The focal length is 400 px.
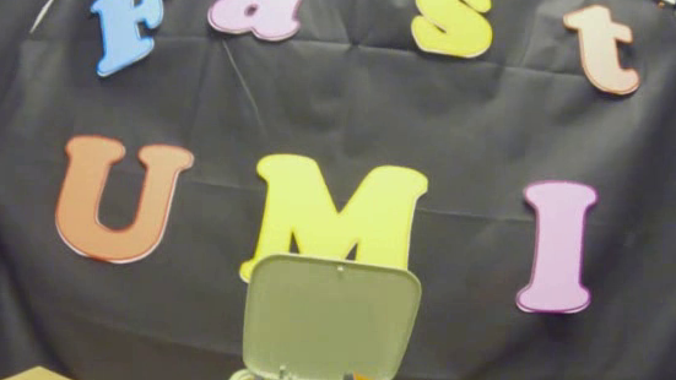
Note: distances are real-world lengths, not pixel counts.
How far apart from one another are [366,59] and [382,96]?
10.6 cm

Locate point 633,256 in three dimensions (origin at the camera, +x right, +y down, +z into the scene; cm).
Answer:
(63.8, 15.0, 65.1)

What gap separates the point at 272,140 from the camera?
0.807 m

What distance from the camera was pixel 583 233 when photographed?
68.2 centimetres

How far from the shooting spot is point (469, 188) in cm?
76.2

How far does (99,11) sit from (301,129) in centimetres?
68.6

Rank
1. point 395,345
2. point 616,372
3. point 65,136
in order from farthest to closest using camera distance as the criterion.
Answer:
1. point 65,136
2. point 616,372
3. point 395,345

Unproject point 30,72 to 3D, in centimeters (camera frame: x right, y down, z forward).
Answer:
(-79.1, -36.4, 74.2)

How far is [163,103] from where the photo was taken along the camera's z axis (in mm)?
811

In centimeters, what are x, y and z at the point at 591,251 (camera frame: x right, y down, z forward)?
(52.3, 13.5, 67.2)

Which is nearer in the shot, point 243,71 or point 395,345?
point 395,345

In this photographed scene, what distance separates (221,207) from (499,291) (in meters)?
0.592

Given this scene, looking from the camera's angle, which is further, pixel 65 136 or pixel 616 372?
pixel 65 136

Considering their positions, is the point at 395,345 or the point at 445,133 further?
the point at 445,133

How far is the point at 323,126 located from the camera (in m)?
0.811

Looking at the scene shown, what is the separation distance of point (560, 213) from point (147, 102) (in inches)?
36.75

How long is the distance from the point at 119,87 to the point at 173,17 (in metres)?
0.242

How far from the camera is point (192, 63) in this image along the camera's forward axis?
2.703 feet

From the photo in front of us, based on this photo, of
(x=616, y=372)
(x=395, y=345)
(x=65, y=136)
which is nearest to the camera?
(x=395, y=345)

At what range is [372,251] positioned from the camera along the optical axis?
754 mm

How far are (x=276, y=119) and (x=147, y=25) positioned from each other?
45.8cm

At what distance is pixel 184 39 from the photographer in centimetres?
82.7

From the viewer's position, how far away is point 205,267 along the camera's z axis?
2.449 feet
